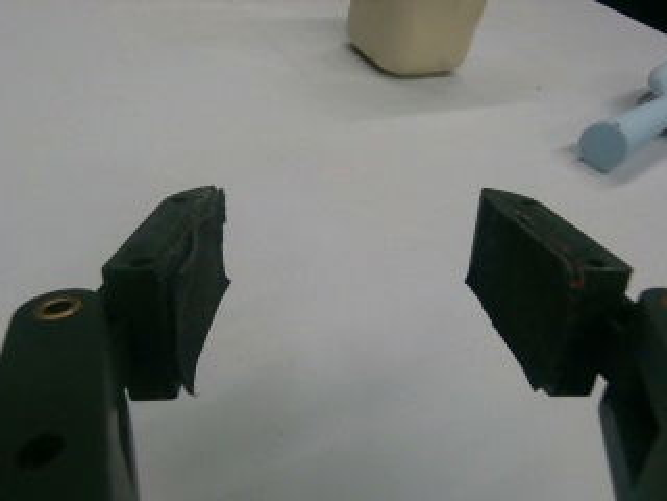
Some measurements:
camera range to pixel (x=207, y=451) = 13.0 centimeters.
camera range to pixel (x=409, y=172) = 25.5 centimeters.
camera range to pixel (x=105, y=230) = 18.4 centimeters.
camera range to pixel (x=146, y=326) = 7.7 centimeters.
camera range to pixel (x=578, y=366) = 8.3 centimeters.
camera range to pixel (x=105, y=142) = 22.6 centimeters.
